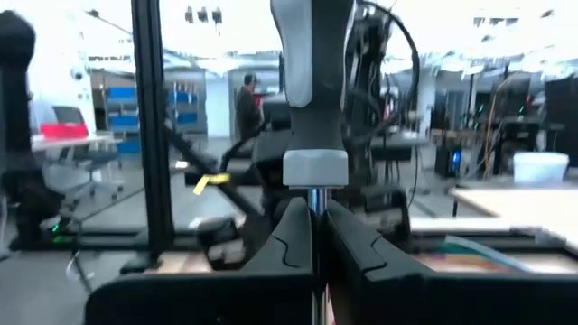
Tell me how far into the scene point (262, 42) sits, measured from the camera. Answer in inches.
~159.4 inches.
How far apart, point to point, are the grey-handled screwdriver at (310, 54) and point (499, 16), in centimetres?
~516.9 centimetres.
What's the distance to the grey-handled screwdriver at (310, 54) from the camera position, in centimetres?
~8.8 centimetres.
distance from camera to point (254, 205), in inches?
~20.2 inches.
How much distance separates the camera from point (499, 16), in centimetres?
~394.6 centimetres.
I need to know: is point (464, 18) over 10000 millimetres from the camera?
No.
